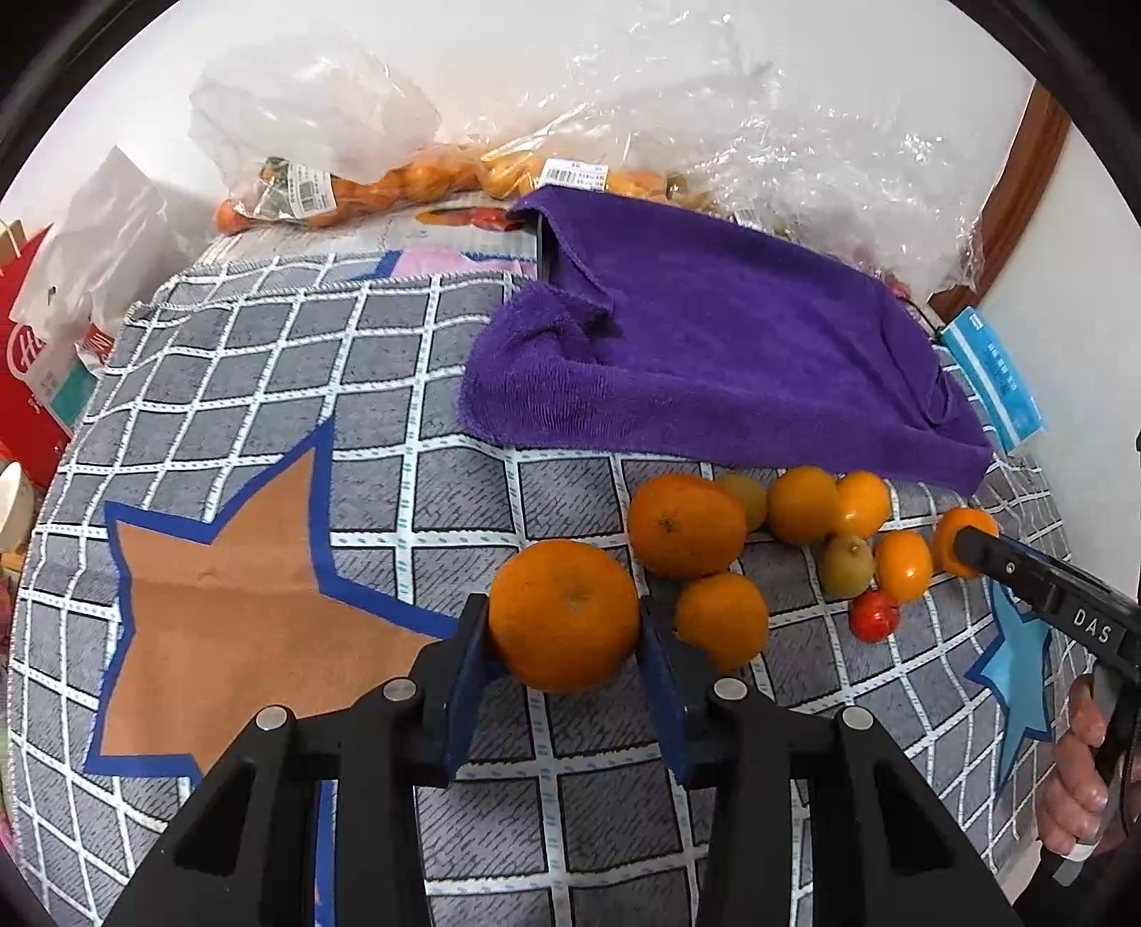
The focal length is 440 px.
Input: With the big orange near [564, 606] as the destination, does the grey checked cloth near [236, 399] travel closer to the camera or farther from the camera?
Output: closer
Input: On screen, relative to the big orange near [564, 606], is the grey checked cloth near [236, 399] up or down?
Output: up
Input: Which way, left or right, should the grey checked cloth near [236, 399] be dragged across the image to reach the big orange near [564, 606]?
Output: right
